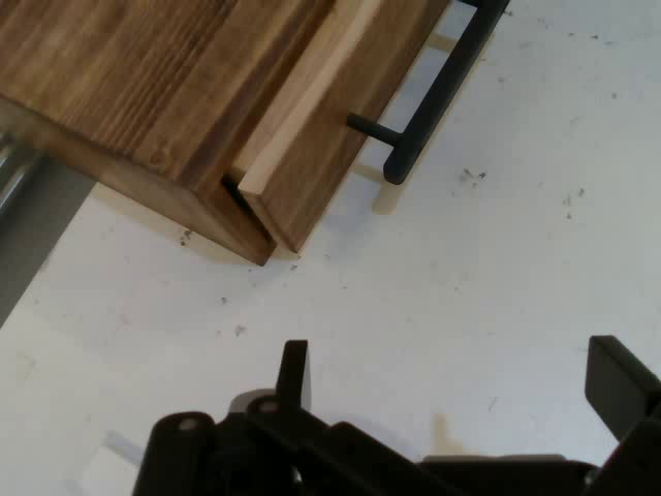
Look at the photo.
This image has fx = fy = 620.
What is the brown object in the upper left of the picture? A wooden drawer unit
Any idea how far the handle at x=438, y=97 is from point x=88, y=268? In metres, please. About 0.307 metres, straight-line.
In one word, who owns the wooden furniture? Unknown
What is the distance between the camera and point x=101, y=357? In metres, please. That's 0.480 metres.
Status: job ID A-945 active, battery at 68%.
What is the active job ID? The active job ID is A-945.
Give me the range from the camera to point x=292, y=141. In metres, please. 0.378 metres, roughly.
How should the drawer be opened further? Pull its handle gently straight out
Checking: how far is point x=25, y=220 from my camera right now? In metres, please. Around 0.541 metres.
